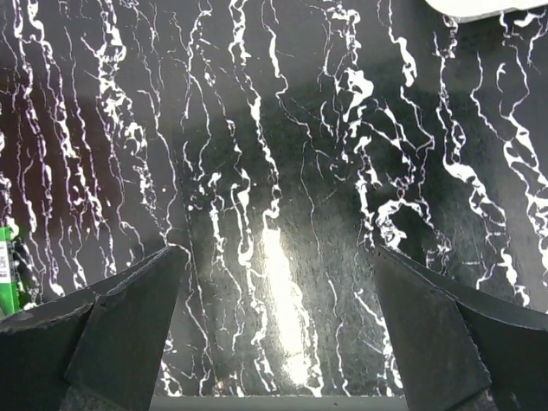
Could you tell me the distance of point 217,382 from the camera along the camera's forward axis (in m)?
0.451

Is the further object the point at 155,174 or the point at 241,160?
the point at 155,174

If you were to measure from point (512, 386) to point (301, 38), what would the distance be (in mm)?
405

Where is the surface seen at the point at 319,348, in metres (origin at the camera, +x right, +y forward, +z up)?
(0.054, 0.400, -0.170)

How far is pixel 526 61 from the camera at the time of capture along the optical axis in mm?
319

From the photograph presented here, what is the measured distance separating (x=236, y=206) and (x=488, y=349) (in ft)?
1.235

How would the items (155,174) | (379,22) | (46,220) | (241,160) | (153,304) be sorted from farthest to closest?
(46,220) → (155,174) → (241,160) → (379,22) → (153,304)

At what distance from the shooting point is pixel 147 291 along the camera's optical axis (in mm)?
113

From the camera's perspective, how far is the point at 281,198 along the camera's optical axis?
0.410 m

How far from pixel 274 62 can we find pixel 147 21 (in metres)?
0.204

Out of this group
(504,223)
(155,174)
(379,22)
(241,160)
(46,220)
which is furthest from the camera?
(46,220)

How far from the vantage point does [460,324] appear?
77mm

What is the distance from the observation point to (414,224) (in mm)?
359

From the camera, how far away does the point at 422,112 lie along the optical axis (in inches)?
13.89

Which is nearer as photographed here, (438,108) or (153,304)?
(153,304)

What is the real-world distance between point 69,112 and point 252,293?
39.8 cm

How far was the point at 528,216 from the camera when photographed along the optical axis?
322 millimetres

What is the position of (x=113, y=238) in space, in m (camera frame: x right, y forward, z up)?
(-0.237, 0.504, -0.049)

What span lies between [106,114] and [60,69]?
0.121 metres

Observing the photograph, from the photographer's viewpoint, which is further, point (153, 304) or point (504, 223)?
point (504, 223)

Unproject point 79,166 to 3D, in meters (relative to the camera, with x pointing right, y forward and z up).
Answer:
(-0.300, 0.523, 0.060)

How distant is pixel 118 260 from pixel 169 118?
22.1cm

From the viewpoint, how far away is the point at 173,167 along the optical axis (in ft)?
1.518
